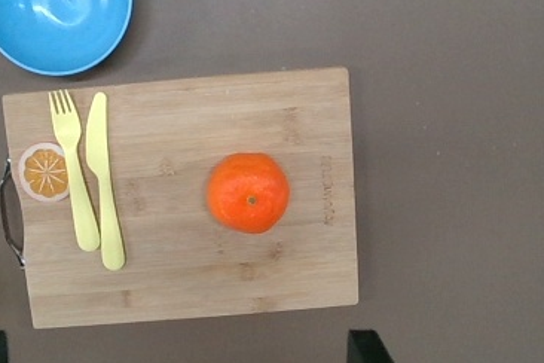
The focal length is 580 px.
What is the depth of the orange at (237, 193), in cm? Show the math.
Actual span ≈ 7.2 cm
Edges: (207, 193), (289, 193)
Span in the image = 289 - 207 = 82 px
Depth = focal length * actual span / span in the image = 580 * 7.2 / 82 = 50.9 cm
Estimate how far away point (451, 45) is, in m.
0.552
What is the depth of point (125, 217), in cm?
55.9
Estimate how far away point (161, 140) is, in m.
0.548
